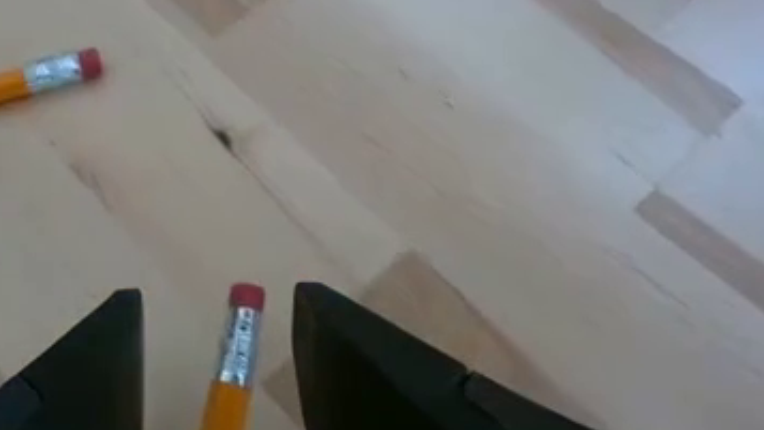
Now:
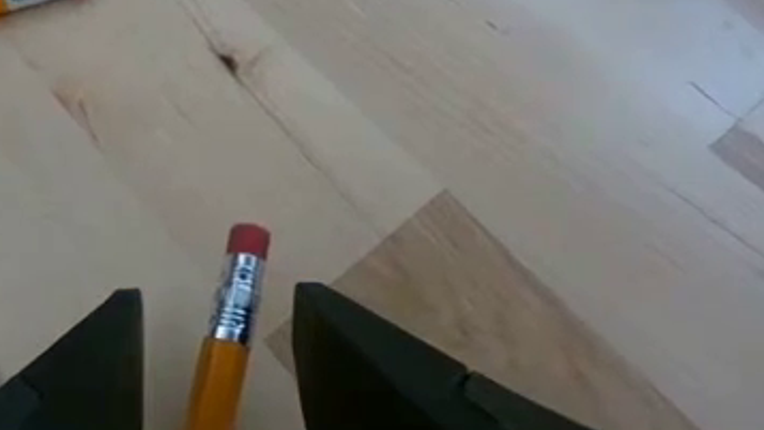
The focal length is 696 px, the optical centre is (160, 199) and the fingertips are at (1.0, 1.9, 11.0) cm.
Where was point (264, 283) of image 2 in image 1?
[261, 333]
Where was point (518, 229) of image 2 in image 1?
[476, 283]
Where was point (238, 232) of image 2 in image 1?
[237, 290]
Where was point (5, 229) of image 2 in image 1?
[31, 289]
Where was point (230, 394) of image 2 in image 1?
out of view
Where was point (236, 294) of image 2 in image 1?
[238, 343]
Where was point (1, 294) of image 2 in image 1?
[28, 346]
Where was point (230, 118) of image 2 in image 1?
[226, 188]
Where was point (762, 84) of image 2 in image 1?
[675, 154]
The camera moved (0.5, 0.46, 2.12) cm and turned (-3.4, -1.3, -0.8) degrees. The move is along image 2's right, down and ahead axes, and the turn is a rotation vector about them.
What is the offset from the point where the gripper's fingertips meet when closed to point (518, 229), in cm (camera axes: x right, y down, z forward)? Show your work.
Same point in image 1: (476, 283)
Lens distortion: small
Corrected for the turn = (476, 283) rotated by (3.4, 1.3, 0.8) degrees = (492, 247)
Disparity in x = 492 − 518 = -26 px
Pixels from centre = 492 − 160 = 332 px
Depth = (focal length × move right − pixels from centre × move ahead) ÷ disparity = (696 × 0.5 − 332 × 2.12) ÷ (-26) = (348 − 703.84) ÷ (-26) = -355.84 ÷ (-26) = 13.7 cm
Right of the camera = (x − centre x) × depth ÷ focal length = (518 − 160) × 13.7 ÷ 696 = 7.0 cm
Down from the camera = (y − centre y) × depth ÷ focal length = (229 − 199) × 13.7 ÷ 696 = 0.6 cm
Offset = (right, down, depth) − fingertips = (7.0, 0.6, 13.7) − (1.0, 1.9, 11.0) = (6.0, -1.3, 2.7) cm
Between the fingers? no
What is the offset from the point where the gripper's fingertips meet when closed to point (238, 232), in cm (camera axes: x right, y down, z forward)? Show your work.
Same point in image 1: (237, 290)
Lens distortion: small
Corrected for the turn = (237, 290) rotated by (3.4, 1.3, 0.8) degrees = (252, 250)
Disparity in y = 250 − 232 = 18 px
Pixels from centre = 250 − 199 = 51 px
Depth = (focal length × move down − pixels from centre × move ahead) ÷ disparity = (696 × 0.46 − 51 × 2.12) ÷ 18 = (320.16 − 108.12) ÷ 18 = 212.04 ÷ 18 = 11.8 cm
Right of the camera = (x − centre x) × depth ÷ focal length = (238 − 160) × 11.8 ÷ 696 = 1.3 cm
Down from the camera = (y − centre y) × depth ÷ focal length = (232 − 199) × 11.8 ÷ 696 = 0.6 cm
Offset = (right, down, depth) − fingertips = (1.3, 0.6, 11.8) − (1.0, 1.9, 11.0) = (0.3, -1.3, 0.8) cm
Between the fingers? maybe
